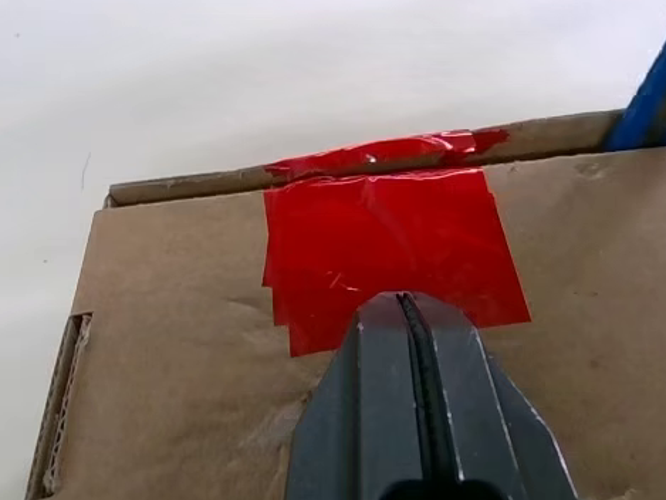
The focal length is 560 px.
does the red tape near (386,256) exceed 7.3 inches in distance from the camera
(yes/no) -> No
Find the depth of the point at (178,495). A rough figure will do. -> 3 inches
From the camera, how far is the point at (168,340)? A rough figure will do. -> 4 inches
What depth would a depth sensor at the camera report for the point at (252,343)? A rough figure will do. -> 4 inches
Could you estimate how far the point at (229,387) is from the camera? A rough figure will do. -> 4 inches
